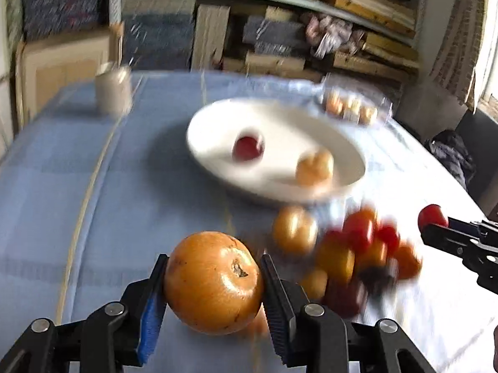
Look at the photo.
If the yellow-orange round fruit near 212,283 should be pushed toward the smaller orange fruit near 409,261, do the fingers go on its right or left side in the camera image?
left
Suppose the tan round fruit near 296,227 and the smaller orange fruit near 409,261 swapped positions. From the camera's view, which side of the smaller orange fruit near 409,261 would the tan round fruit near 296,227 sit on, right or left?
right
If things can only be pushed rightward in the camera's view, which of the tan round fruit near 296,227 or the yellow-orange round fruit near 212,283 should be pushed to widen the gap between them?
the tan round fruit
